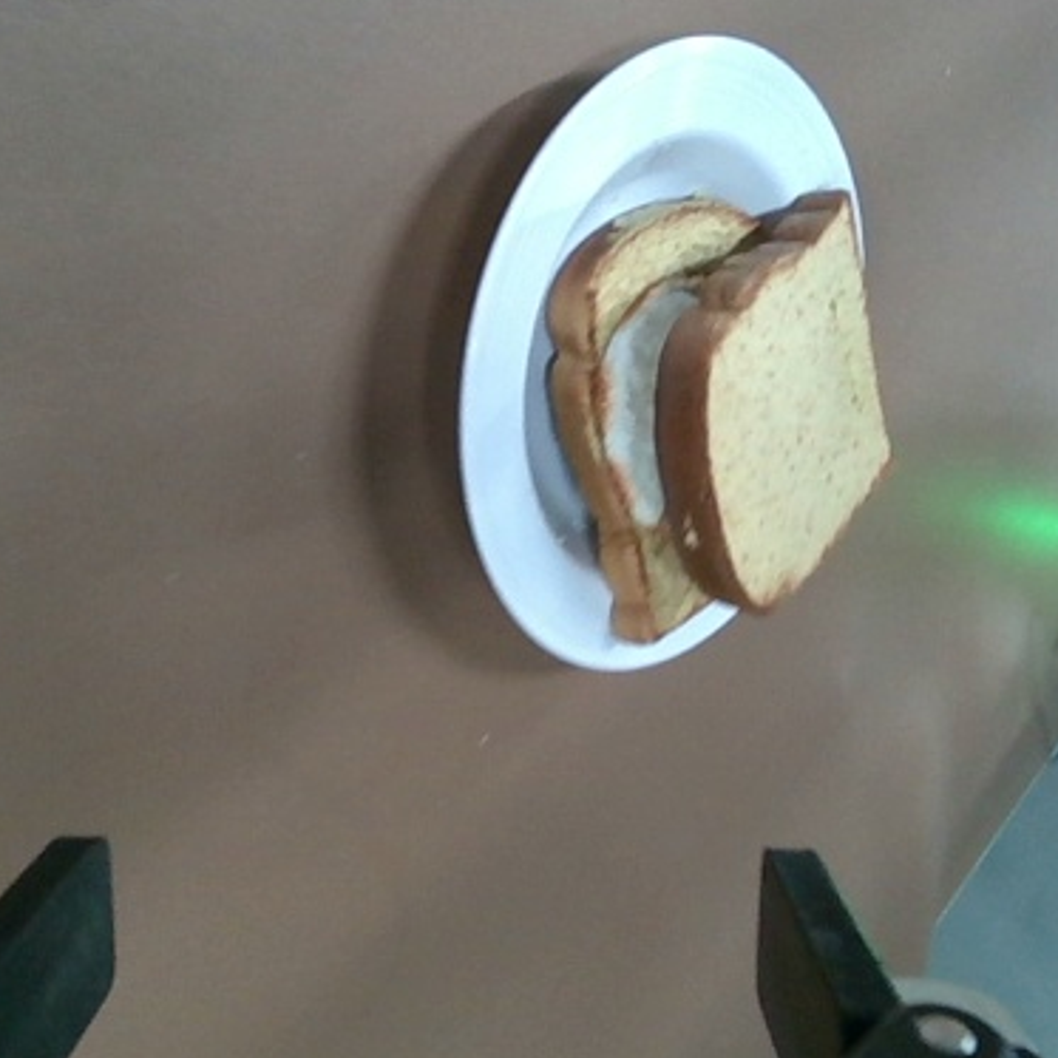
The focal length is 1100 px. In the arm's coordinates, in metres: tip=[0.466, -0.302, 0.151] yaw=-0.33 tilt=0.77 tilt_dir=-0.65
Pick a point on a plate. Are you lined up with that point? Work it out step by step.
Plate: at (704, 117)
Going straight down, the gripper lands at: (35, 603)
Gap right in the image ~ 0.224 m
Gap up in the image ~ 0.116 m
Image right, in the arm's axes = (cos(yaw), sin(yaw)) = (cos(-0.33), sin(-0.33)) = (0.946, -0.324)
Image up, in the arm's axes = (-sin(yaw), cos(yaw)) = (0.324, 0.946)
Move = gap right * image right + gap up * image up = 0.224 * (0.946, -0.324) + 0.116 * (0.324, 0.946) = (0.249, 0.037) m
New position = tip + move = (0.466, -0.302) + (0.249, 0.037) = (0.715, -0.265) m
Length of the move = sqrt(0.249**2 + 0.037**2) = 0.252 m
Lined up (within 0.02 m)? 0.252 >= 0.02, so no
